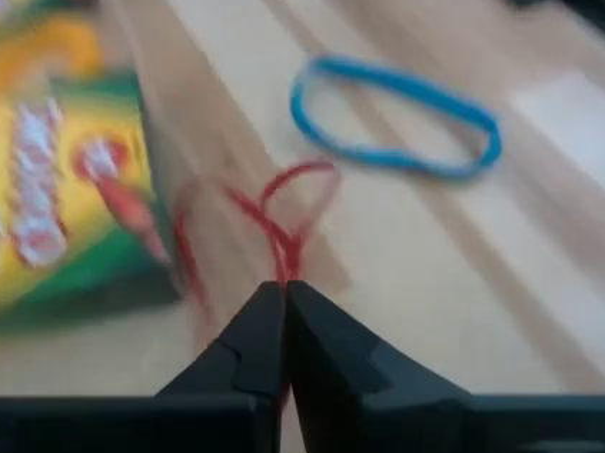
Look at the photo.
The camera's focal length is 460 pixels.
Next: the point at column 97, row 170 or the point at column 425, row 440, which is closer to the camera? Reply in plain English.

Should be the point at column 425, row 440.

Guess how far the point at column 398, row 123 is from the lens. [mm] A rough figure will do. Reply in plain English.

That's 170 mm.

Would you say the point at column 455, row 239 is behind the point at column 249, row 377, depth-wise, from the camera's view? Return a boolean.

True

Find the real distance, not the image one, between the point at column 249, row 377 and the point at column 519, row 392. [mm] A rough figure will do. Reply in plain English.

Estimated: 94 mm.

